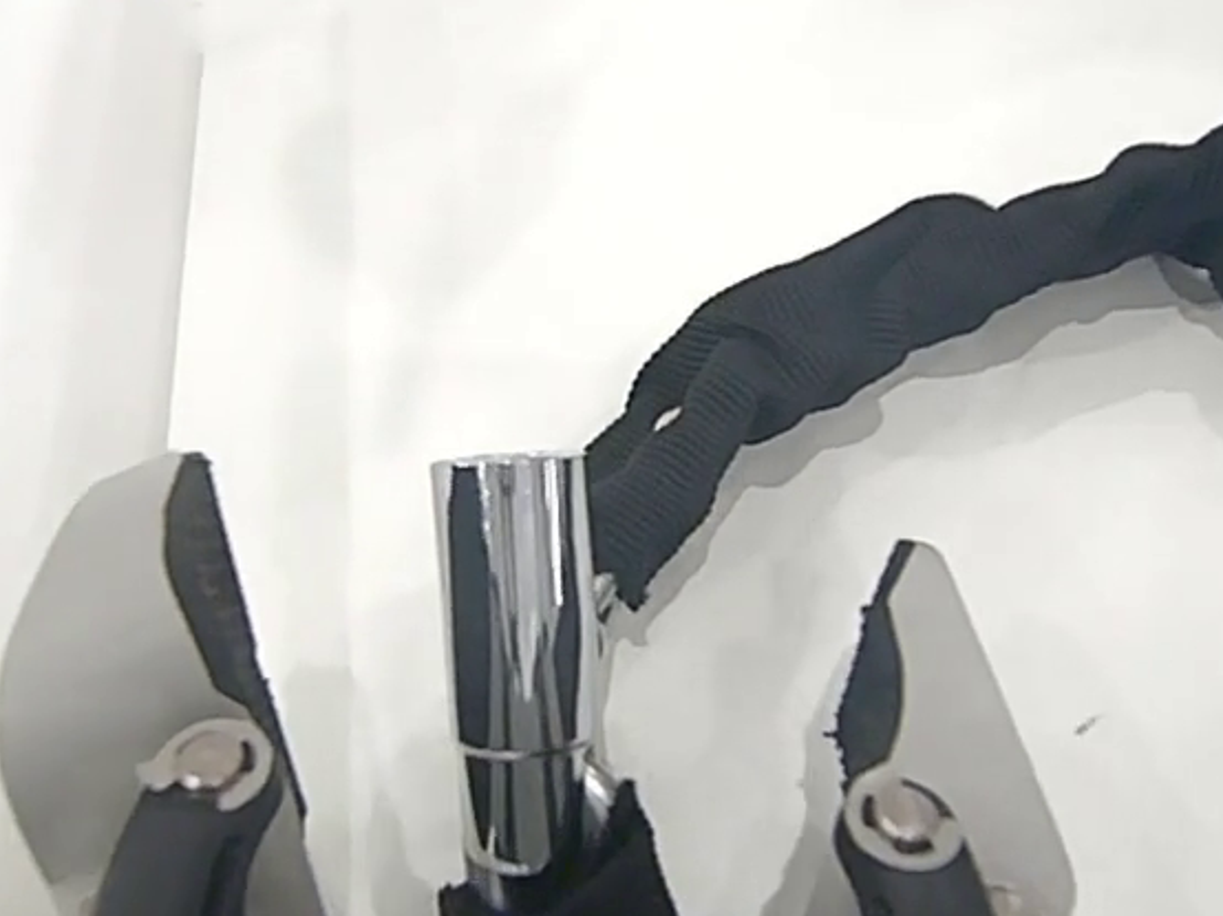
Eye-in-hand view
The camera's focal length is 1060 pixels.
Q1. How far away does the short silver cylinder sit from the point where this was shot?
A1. ~11.3 cm

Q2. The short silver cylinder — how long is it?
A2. ~4.6 cm

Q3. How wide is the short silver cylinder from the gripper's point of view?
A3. ~1.6 cm

